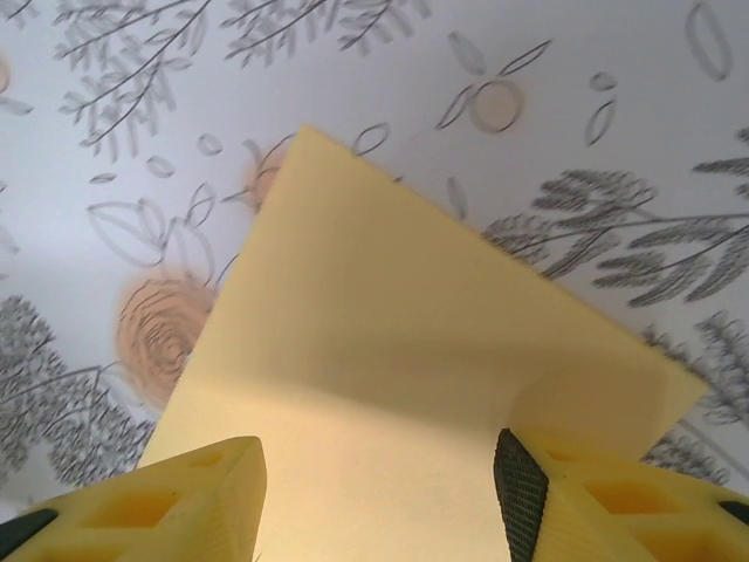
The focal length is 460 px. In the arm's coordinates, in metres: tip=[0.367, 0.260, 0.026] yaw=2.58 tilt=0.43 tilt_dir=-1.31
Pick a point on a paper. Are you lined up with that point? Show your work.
Paper: at (376, 351)
Spot straight below the gripper: (400, 427)
Error right in the picture ≈ -0.005 m
Error up in the picture ≈ 0.018 m
Picture right, in the arm's axes = (cos(yaw), sin(yaw)) = (cos(2.58), sin(2.58)) = (-0.846, 0.533)
Picture up, in the arm's axes = (-sin(yaw), cos(yaw)) = (-0.533, -0.846)
Move = error right · picture right + error up · picture up = -0.005 · (-0.846, 0.533) + 0.018 · (-0.533, -0.846) = (-0.005, -0.018) m
New position = tip + move = (0.367, 0.260) + (-0.005, -0.018) = (0.362, 0.242) m
Distance to move = √((-0.005)² + (-0.018)²) = 0.019 m
Lined up (within 0.02 m)? 0.019 < 0.02, so yes
